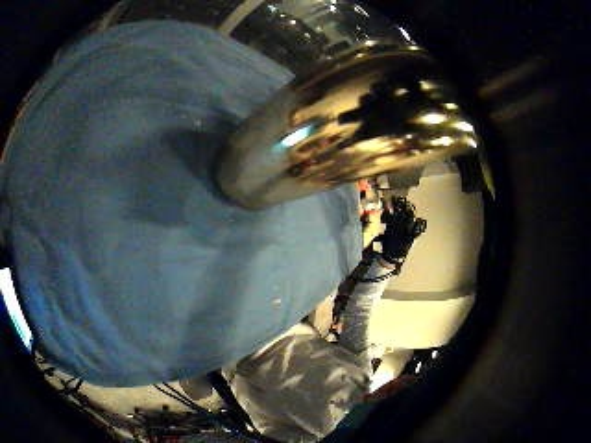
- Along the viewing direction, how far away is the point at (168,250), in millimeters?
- Roughly 168 mm from the viewpoint.
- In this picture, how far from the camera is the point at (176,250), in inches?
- Its depth is about 7 in.
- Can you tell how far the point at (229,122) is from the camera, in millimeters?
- 251 mm from the camera.
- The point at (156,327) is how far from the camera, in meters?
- Estimated at 0.14 m.
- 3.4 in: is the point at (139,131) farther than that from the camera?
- Yes.
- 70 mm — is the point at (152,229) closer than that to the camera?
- No.
